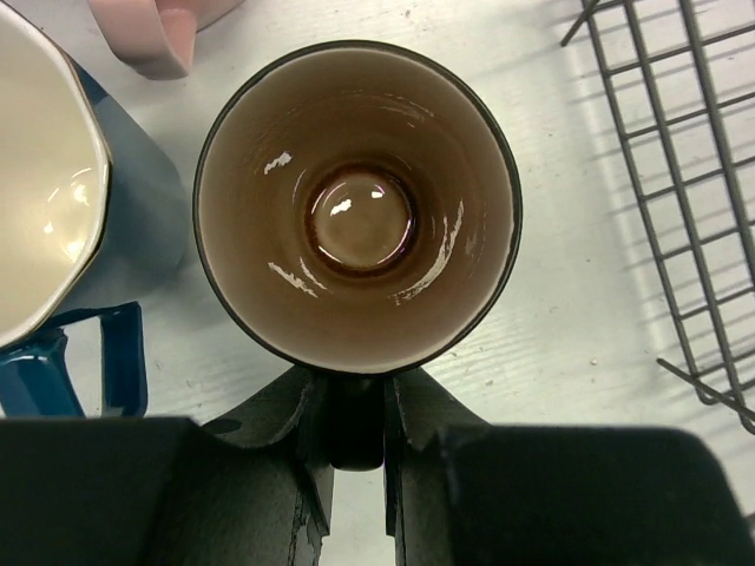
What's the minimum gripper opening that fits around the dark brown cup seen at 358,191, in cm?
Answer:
The dark brown cup seen at 358,191 is approximately 6.9cm in width.
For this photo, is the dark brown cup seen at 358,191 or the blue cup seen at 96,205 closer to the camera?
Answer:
Out of the dark brown cup seen at 358,191 and the blue cup seen at 96,205, closest to the camera is the blue cup.
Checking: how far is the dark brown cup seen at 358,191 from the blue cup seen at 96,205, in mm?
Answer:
The 3D distance between the dark brown cup seen at 358,191 and the blue cup seen at 96,205 comes to 72mm.
